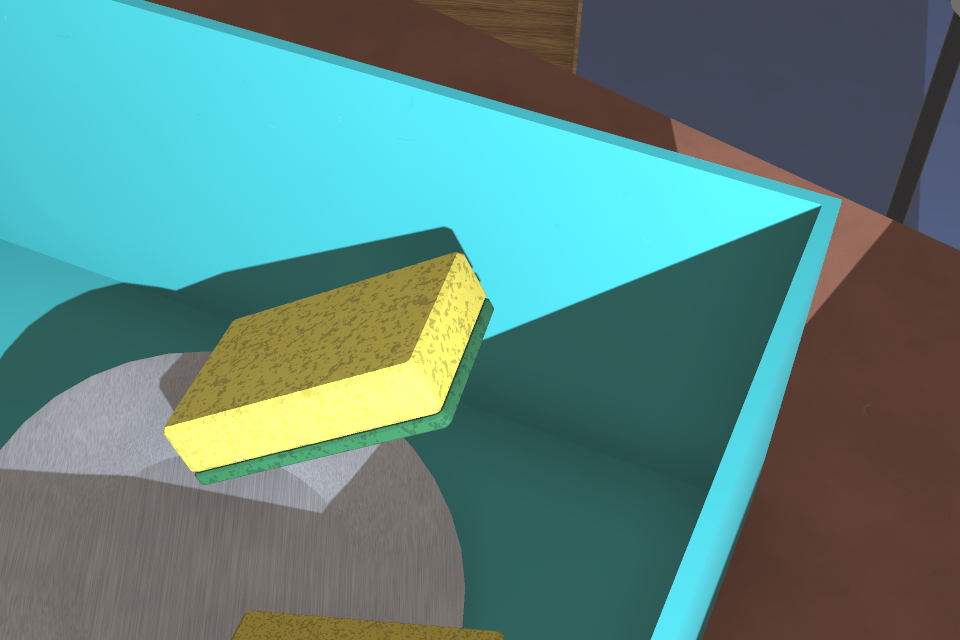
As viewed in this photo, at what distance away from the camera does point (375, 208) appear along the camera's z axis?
519 millimetres

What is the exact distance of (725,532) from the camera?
39.2 cm

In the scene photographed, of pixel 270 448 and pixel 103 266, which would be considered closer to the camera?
pixel 270 448

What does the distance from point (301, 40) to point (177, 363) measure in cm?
32.0

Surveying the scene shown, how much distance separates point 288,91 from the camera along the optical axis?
0.495 meters

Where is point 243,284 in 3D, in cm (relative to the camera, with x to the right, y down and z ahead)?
(-10.9, -1.6, 59.0)

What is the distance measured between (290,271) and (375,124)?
0.107 m

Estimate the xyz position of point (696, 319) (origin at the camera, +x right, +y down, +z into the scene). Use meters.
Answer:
(0.082, 0.000, 0.486)

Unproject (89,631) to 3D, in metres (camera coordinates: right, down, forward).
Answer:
(-0.141, 0.113, 0.464)

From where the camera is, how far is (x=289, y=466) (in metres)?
0.527

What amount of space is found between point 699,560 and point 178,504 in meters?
0.247

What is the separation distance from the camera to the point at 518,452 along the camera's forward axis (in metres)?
0.563

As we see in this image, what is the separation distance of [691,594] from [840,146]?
188.5cm

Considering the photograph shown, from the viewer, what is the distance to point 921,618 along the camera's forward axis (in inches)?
20.23

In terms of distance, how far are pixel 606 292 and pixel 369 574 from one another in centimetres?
14.6

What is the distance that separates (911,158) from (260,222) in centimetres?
138.2

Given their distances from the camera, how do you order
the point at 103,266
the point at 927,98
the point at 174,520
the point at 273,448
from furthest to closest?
the point at 927,98, the point at 103,266, the point at 174,520, the point at 273,448

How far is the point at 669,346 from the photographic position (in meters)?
0.502

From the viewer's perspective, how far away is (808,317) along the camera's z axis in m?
0.629

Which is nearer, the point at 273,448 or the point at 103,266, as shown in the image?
the point at 273,448

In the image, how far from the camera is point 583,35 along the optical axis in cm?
230.0

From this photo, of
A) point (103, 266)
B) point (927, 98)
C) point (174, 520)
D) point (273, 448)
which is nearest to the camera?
point (273, 448)
